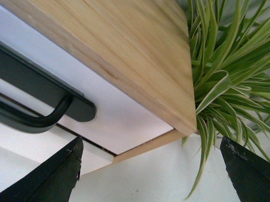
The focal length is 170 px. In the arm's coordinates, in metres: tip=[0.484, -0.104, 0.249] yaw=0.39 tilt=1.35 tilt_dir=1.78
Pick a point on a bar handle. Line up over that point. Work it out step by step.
Bar handle: pixel (40, 90)
Going straight down, the gripper lands at: (148, 140)
Offset right in the picture ~ -0.063 m
Offset up in the picture ~ 0.030 m
Picture right, in the arm's axes = (cos(yaw), sin(yaw)) = (cos(0.39), sin(0.39)) = (0.925, 0.380)
Picture up, in the arm's axes = (-sin(yaw), cos(yaw)) = (-0.380, 0.925)
Move = offset right * picture right + offset up * picture up = -0.063 * (0.925, 0.380) + 0.030 * (-0.380, 0.925) = (-0.070, 0.004) m
Goal = tip + move = (0.484, -0.104) + (-0.070, 0.004) = (0.414, -0.100) m
Distance to move = sqrt((-0.070)**2 + 0.004**2) = 0.070 m
Lined up before the move (within 0.02 m)? 0.070 >= 0.02, so no
